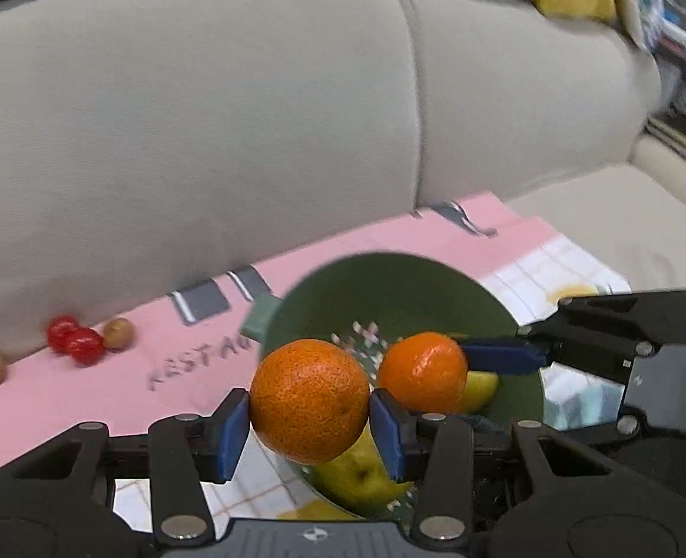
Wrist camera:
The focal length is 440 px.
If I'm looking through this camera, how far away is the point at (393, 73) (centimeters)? 42.8
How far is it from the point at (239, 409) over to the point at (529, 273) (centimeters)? 39.6
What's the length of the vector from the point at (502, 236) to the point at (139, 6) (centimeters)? 43.2
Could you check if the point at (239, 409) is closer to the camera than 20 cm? Yes.
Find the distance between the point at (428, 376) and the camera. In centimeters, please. 18.2
